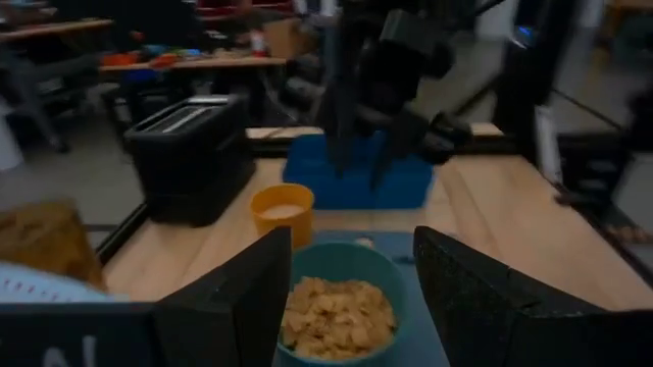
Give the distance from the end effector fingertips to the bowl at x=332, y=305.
I'd put it at 248 millimeters.

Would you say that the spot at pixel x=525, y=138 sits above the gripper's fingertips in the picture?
Yes.

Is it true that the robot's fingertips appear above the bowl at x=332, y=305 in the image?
Yes.

